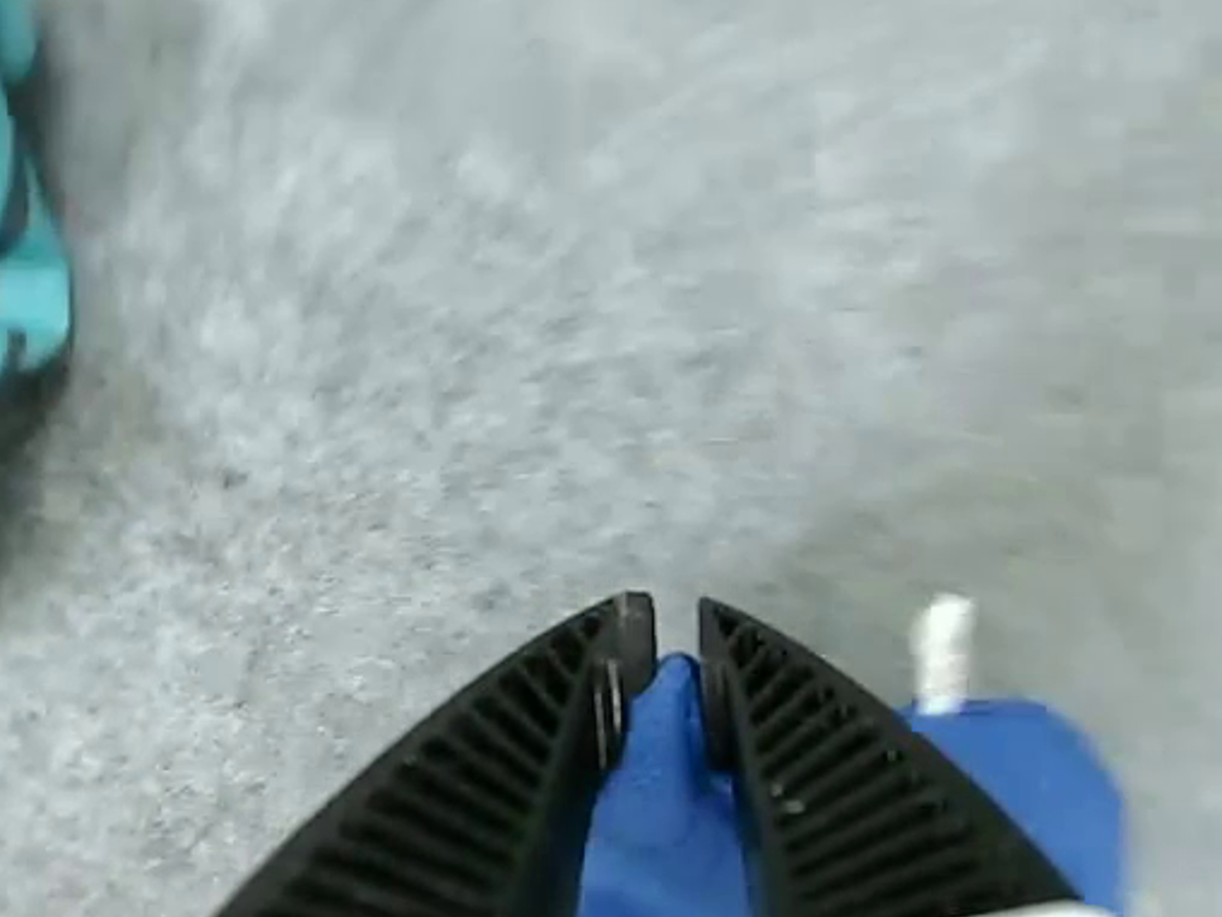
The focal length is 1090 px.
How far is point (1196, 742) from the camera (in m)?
0.262
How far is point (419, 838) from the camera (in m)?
0.091
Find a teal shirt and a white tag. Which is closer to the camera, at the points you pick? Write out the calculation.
Teal shirt: pixel (6, 244), depth ≈ 17.4 cm
White tag: pixel (944, 651), depth ≈ 23.9 cm
Compare the depths: 17.4 < 23.9
Closer to the camera: teal shirt
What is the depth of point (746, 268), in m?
0.210
